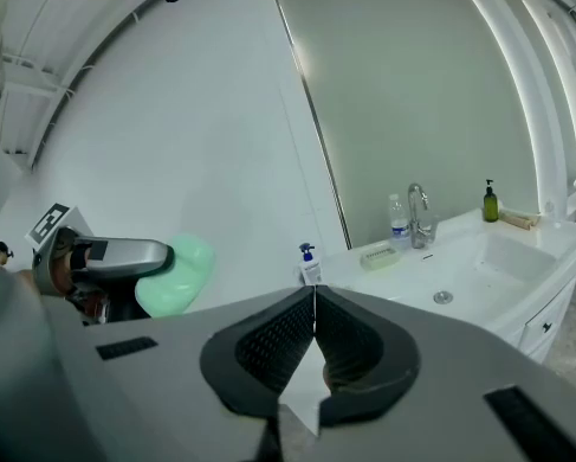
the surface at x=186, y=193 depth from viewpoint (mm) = 789
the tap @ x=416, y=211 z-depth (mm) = 543
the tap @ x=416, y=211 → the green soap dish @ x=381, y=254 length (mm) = 205
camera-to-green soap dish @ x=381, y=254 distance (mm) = 597
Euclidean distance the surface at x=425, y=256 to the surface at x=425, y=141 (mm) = 601
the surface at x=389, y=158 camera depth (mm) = 738
